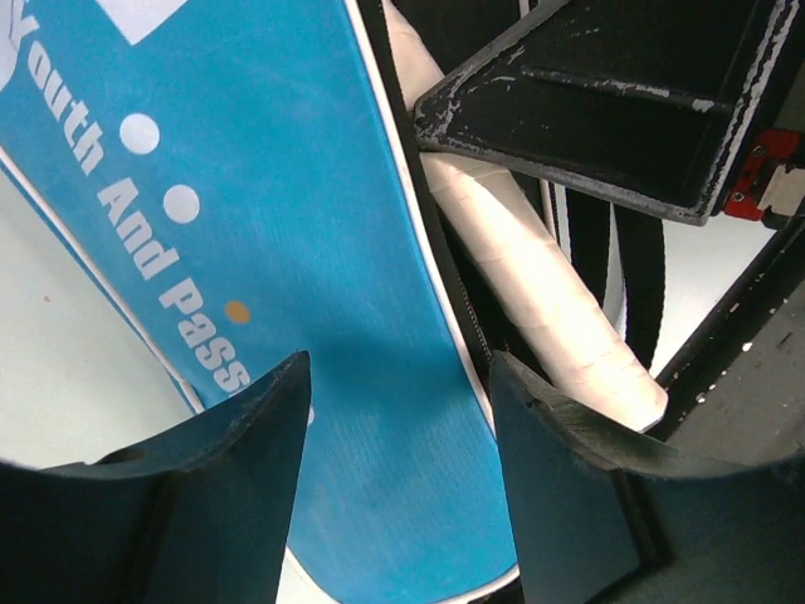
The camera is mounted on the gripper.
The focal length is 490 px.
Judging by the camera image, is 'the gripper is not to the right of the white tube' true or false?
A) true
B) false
A
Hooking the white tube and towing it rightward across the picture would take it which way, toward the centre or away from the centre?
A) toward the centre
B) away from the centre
B
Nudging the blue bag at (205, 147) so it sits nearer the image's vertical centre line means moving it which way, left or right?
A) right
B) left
A
